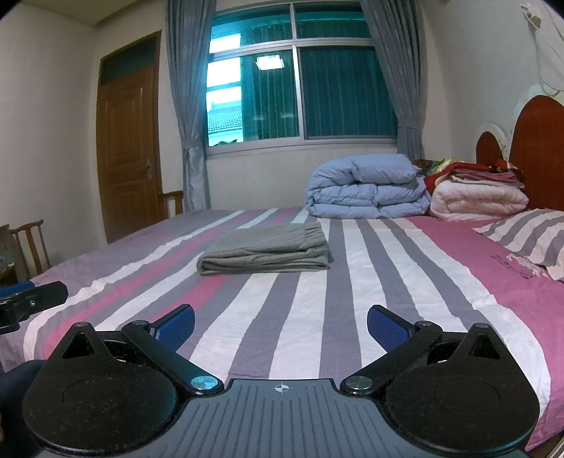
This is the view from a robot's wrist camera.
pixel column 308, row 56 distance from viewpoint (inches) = 67.3
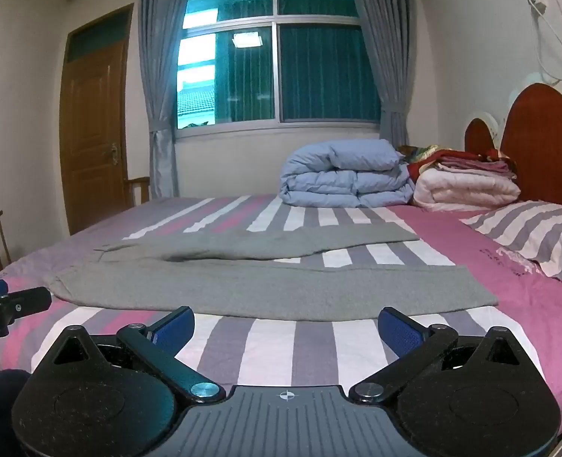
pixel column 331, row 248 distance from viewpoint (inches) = 23.7
